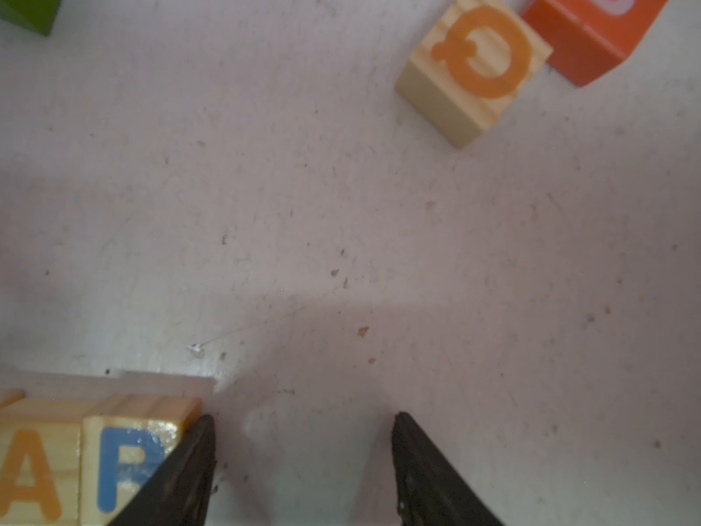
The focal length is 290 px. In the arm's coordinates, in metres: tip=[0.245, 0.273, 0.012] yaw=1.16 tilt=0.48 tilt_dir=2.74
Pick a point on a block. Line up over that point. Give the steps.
Block: pixel (595, 31)
Where the gripper would land: (310, 422)
Offset right in the picture: about 0.083 m
Offset up in the picture: about 0.115 m
Picture right, in the arm's axes = (cos(yaw), sin(yaw)) = (cos(1.16), sin(1.16)) = (0.399, 0.917)
Picture up, in the arm's axes = (-sin(yaw), cos(yaw)) = (-0.917, 0.399)
Move = offset right * picture right + offset up * picture up = 0.083 * (0.399, 0.917) + 0.115 * (-0.917, 0.399) = (-0.072, 0.122) m
Goal = tip + move = (0.245, 0.273) + (-0.072, 0.122) = (0.173, 0.395) m
Length of the move = sqrt((-0.072)^2 + 0.122^2) = 0.142 m
Already lined up (within 0.02 m)? 0.142 >= 0.02, so no
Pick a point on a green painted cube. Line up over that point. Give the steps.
Green painted cube: pixel (26, 19)
Where the gripper would land: (310, 422)
Offset right in the picture: about -0.091 m
Offset up in the picture: about 0.122 m
Picture right, in the arm's axes = (cos(yaw), sin(yaw)) = (cos(1.16), sin(1.16)) = (0.399, 0.917)
Picture up, in the arm's axes = (-sin(yaw), cos(yaw)) = (-0.917, 0.399)
Move = offset right * picture right + offset up * picture up = -0.091 * (0.399, 0.917) + 0.122 * (-0.917, 0.399) = (-0.148, -0.035) m
Goal = tip + move = (0.245, 0.273) + (-0.148, -0.035) = (0.097, 0.238) m
Length of the move = sqrt((-0.148)^2 + (-0.035)^2) = 0.152 m
Already lined up (within 0.02 m)? 0.152 >= 0.02, so no
